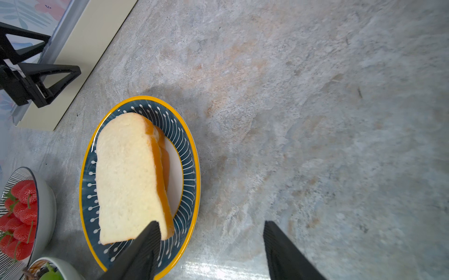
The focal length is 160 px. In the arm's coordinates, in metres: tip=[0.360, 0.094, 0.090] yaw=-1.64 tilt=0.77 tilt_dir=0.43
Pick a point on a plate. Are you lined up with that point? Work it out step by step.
Plate: pixel (184, 186)
Going straight down, the gripper lands at: (247, 205)
Gap right in the picture ~ -0.068 m
Gap up in the picture ~ 0.017 m
Picture right, in the arm's axes = (cos(yaw), sin(yaw)) = (cos(-1.64), sin(-1.64)) = (-0.069, -0.998)
Picture up, in the arm's axes = (-sin(yaw), cos(yaw)) = (0.998, -0.069)
Move = gap right * picture right + gap up * picture up = -0.068 * (-0.069, -0.998) + 0.017 * (0.998, -0.069) = (0.022, 0.067) m
Target = tip + move = (0.360, 0.094) + (0.022, 0.067) = (0.382, 0.161) m
Distance to move = sqrt(0.022**2 + 0.067**2) = 0.071 m
Lined up (within 0.02 m)? 0.071 >= 0.02, so no
